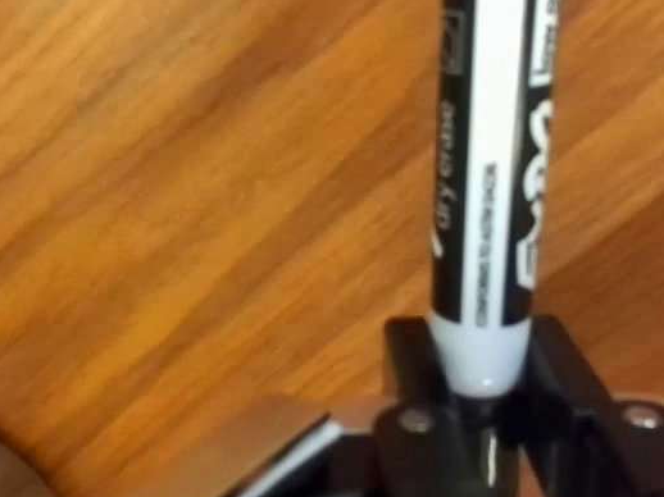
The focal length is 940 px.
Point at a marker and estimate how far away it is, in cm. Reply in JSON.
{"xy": [491, 130], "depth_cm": 13.0}
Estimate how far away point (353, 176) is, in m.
0.205
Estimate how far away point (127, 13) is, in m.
0.194
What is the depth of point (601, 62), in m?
0.191
